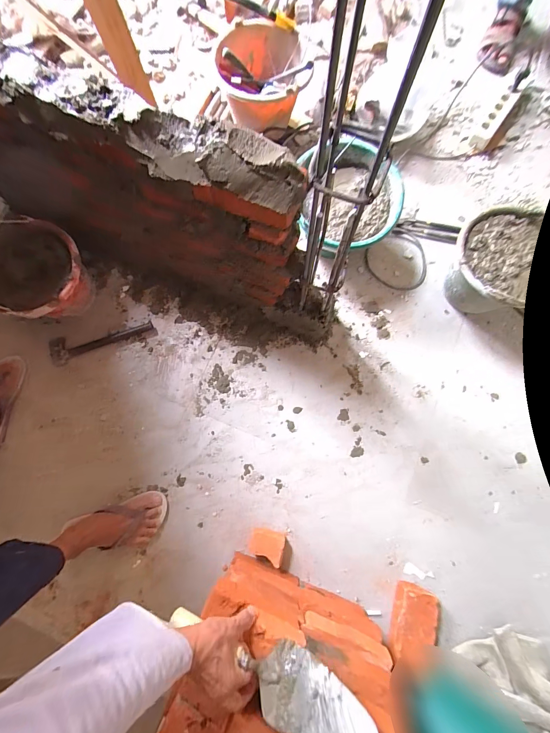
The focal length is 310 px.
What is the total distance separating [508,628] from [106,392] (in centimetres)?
106.7

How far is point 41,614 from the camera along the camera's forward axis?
0.714 m

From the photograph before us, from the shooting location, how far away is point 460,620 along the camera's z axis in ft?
2.231

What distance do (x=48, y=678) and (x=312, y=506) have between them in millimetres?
557

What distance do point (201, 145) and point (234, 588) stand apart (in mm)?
699

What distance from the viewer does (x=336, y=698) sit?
40.6cm

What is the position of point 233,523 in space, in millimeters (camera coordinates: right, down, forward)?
(-100, 381, 751)

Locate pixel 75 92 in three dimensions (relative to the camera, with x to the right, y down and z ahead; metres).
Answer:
(-0.272, -0.374, 0.422)

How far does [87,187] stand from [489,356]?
3.252ft

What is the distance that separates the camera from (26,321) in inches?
31.76

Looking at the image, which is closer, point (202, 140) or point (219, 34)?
point (202, 140)

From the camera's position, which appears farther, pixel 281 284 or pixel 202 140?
pixel 281 284

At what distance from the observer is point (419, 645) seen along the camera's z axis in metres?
0.634

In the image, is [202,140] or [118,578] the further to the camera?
[118,578]

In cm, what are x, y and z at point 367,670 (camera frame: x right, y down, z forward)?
(14.3, 46.9, 47.7)

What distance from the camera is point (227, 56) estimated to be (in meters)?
0.740

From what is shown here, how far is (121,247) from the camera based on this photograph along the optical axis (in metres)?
0.800

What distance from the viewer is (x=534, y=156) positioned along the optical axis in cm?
91.7

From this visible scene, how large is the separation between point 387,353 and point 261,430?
0.389 m

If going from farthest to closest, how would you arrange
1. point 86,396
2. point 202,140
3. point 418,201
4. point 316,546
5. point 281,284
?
point 418,201, point 86,396, point 316,546, point 281,284, point 202,140

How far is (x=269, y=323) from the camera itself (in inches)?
31.72

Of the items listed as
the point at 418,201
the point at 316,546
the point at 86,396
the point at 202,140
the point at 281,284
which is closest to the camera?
the point at 202,140

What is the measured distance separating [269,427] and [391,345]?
0.389 metres
